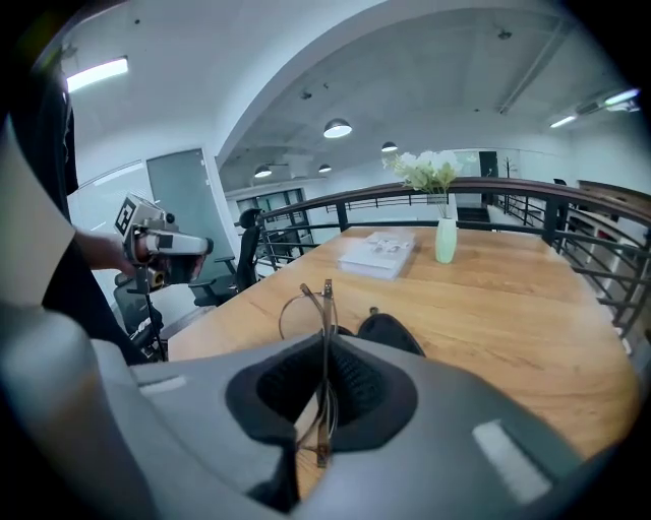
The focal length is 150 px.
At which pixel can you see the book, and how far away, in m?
(378, 252), 0.454 m

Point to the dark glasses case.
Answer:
[394, 332]

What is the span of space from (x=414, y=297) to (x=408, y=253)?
19.7cm

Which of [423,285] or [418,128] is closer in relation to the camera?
[423,285]

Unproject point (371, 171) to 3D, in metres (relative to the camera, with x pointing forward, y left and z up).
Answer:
(5.082, -1.688, 3.296)

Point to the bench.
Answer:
(509, 334)

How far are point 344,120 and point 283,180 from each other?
380.9 centimetres

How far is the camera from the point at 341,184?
6129mm

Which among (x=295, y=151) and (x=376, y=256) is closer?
(x=376, y=256)

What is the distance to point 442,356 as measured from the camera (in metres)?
0.170

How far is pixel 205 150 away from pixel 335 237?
2.746 metres

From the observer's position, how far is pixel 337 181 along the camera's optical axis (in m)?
6.171

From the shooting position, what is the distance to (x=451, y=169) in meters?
0.243

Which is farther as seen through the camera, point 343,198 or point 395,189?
point 343,198

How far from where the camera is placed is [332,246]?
70.7 cm

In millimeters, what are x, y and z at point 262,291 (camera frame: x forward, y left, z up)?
(454, 197, -100)

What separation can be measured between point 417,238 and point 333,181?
261.54 inches

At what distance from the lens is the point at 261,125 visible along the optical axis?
300.8 cm

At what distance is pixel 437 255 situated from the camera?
392 millimetres

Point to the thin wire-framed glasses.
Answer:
[323,304]

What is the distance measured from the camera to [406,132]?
12.246 feet
